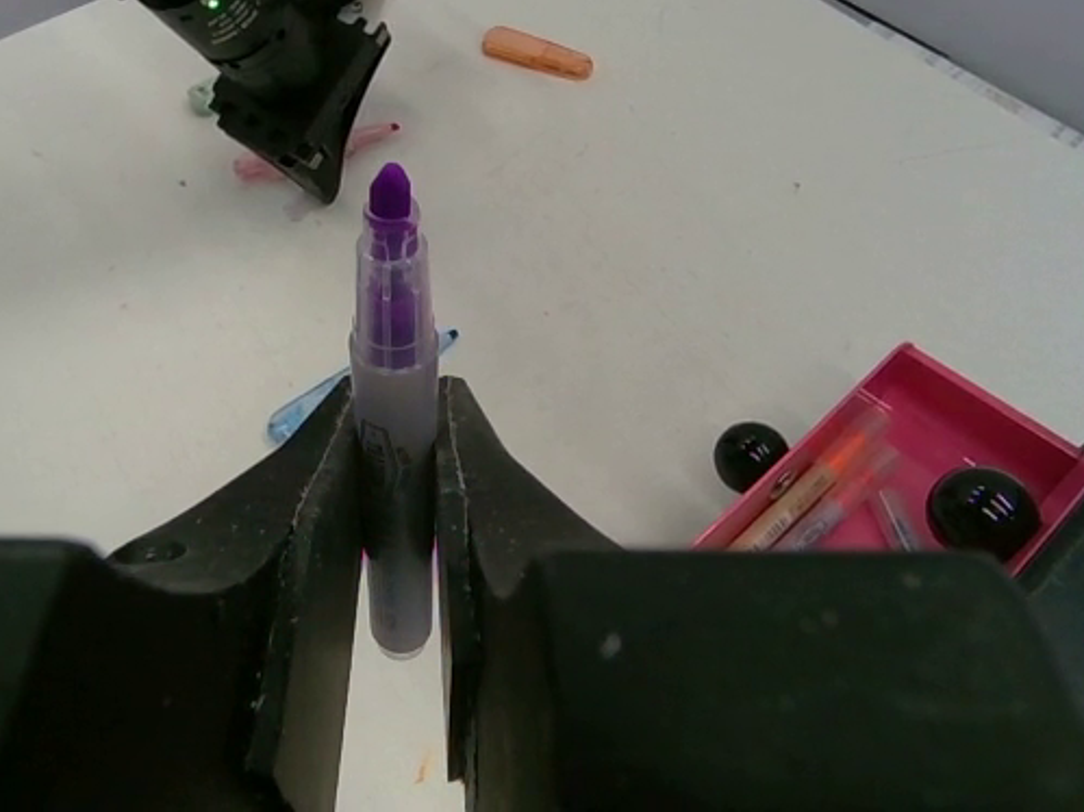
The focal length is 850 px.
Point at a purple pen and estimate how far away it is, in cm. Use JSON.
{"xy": [392, 333], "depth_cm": 10.2}
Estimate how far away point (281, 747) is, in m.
0.067
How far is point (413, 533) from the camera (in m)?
0.124
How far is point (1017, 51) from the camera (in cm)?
59.5
